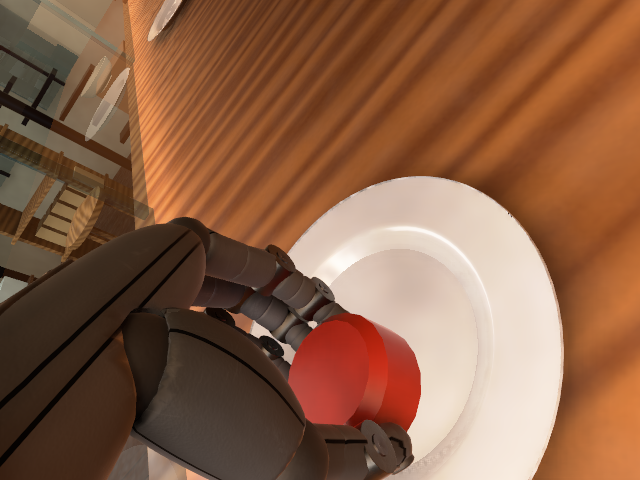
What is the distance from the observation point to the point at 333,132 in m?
0.405

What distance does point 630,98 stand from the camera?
22.1cm

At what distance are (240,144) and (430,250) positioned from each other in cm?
35.1

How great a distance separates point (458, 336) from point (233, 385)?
6.96 inches

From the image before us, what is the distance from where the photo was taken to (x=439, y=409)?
220 millimetres

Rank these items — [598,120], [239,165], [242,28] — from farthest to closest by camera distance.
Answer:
[242,28], [239,165], [598,120]

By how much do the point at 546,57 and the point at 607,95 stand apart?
54 mm

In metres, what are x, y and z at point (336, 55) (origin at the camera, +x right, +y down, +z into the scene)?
(0.017, -0.195, 0.462)

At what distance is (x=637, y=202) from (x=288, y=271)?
166 millimetres

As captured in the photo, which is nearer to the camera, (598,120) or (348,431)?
(348,431)

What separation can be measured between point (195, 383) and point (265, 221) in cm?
35.5

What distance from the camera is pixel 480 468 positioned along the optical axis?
18.4 cm

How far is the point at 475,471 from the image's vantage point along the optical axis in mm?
185

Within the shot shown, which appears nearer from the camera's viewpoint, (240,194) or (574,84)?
(574,84)

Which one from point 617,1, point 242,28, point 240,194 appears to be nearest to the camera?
point 617,1

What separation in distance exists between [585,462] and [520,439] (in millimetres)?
26

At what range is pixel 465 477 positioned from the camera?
0.187m

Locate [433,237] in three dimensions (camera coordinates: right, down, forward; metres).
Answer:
(0.066, -0.001, 0.255)

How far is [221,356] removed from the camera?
3.10 inches

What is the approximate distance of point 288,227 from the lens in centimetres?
39.3

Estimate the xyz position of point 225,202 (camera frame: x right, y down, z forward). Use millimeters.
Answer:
(-110, -43, 507)

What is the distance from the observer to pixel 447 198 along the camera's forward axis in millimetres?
254
